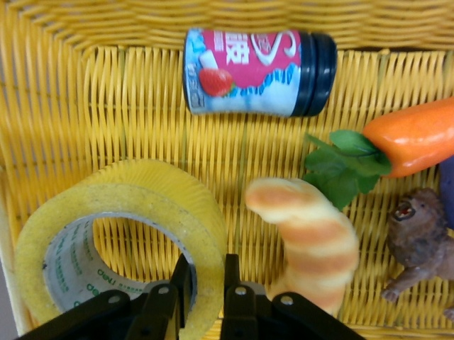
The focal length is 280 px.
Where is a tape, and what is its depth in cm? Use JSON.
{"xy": [62, 270], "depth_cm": 15.0}
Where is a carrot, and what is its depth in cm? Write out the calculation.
Position in the image: (415, 134)
Opposite edges: (406, 108), (423, 168)
Size in pixels = √((423 − 406)² + (168 − 108)²) = 62 px
Actual size ≈ 3.7 cm
Depth = focal length × actual size / size in pixels = 280 × 3.7 / 62 = 16.7 cm
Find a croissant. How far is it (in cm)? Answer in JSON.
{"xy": [317, 234], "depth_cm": 17.3}
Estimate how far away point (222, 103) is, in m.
0.15
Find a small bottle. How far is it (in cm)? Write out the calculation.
Position in the image: (279, 74)
Opposite edges: (183, 71), (335, 74)
Size in pixels = √((335 − 183)² + (74 − 71)²) = 152 px
Actual size ≈ 7.8 cm
Depth = focal length × actual size / size in pixels = 280 × 7.8 / 152 = 14.4 cm
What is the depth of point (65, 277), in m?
0.15
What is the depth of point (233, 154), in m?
0.20
